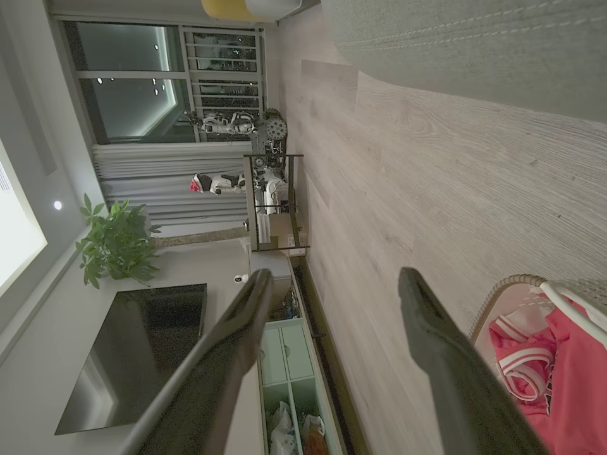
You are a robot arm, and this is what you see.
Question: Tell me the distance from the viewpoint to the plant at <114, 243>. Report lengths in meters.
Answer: The camera sees the plant at <114, 243> at a depth of 3.508 meters.

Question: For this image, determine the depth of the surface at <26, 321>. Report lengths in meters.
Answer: The estimated depth of the surface at <26, 321> from the camera is 2.961 meters.

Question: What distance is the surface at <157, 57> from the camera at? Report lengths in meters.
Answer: In camera coordinates, the surface at <157, 57> has a depth of 3.646 meters.

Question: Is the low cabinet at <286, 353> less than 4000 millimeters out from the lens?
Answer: yes

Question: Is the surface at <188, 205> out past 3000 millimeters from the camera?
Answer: yes

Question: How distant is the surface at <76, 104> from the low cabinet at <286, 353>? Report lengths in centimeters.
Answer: The actual distance between the low cabinet at <286, 353> and the surface at <76, 104> is close to 357.6 centimeters.

